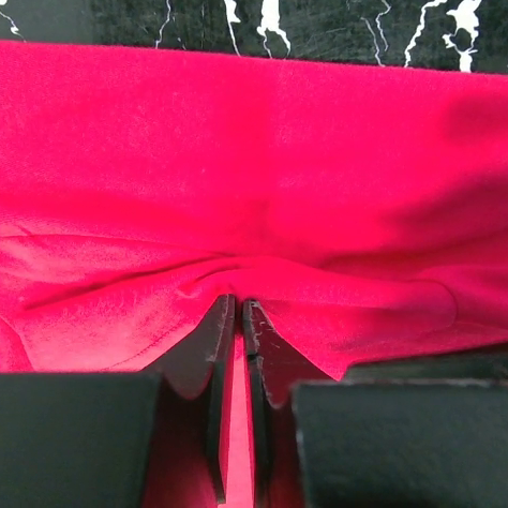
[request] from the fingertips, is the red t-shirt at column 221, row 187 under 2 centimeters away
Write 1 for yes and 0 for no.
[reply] 0
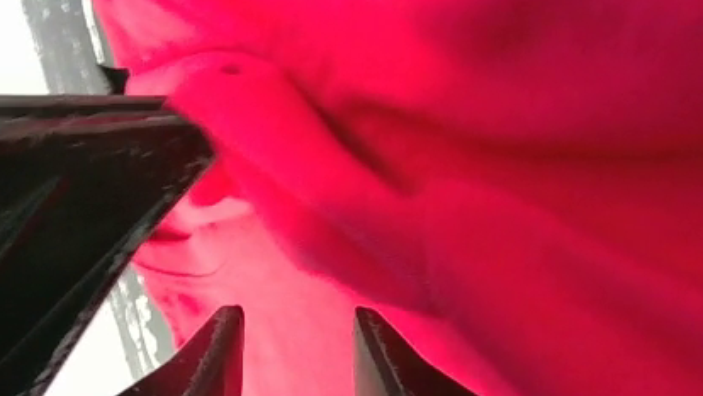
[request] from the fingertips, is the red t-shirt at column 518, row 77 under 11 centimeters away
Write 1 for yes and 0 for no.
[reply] 1
